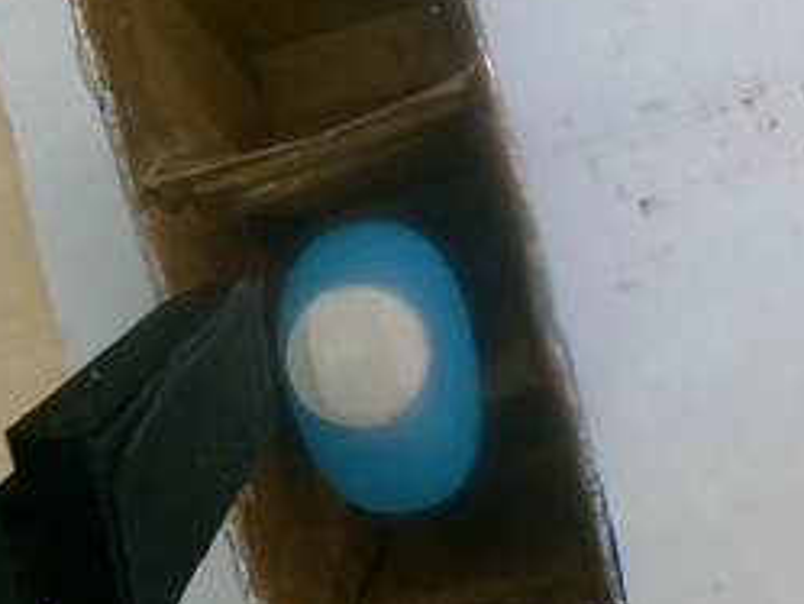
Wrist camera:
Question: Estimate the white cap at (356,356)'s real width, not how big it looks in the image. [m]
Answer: I'd put it at 0.033 metres.

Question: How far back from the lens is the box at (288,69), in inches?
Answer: Its depth is about 13.9 inches.

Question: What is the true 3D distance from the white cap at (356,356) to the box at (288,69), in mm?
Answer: I get 239 millimetres.

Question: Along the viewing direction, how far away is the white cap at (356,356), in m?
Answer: 0.159 metres.

